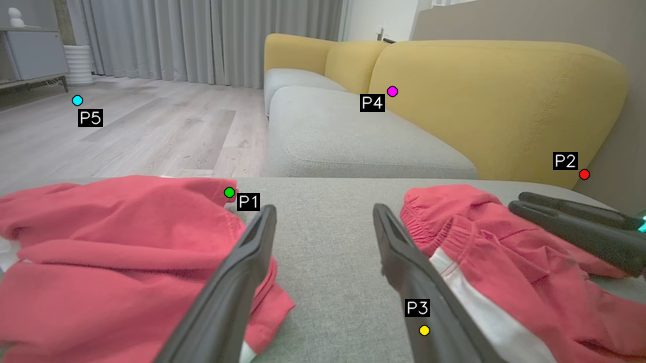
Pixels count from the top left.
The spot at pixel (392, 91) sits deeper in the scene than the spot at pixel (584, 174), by 55 cm.
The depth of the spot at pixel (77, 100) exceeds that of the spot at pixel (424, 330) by 175 cm.
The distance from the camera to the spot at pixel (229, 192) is 25 cm.
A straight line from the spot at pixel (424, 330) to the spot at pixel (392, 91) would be 137 cm long.
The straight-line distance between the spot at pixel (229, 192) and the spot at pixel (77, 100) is 249 cm.
